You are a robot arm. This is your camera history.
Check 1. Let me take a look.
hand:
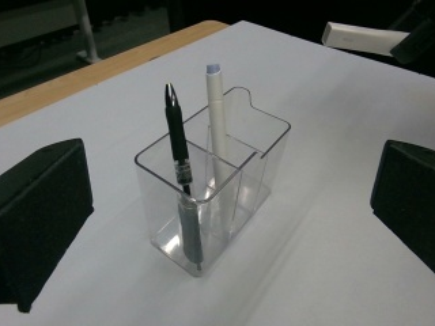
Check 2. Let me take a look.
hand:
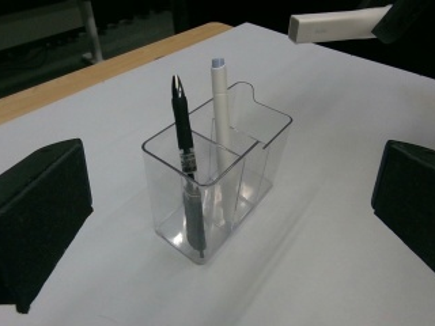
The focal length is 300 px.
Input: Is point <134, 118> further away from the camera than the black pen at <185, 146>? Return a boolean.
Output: True
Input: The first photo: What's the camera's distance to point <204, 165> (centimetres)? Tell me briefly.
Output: Somewhere near 22.2 cm.
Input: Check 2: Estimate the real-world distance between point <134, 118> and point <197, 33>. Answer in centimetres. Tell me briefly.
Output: Best guess: 37.3 cm.
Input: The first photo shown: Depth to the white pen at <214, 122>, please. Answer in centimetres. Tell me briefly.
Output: Looks like 24.4 cm.
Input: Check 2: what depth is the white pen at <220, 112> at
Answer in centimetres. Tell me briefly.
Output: Roughly 25.1 cm.
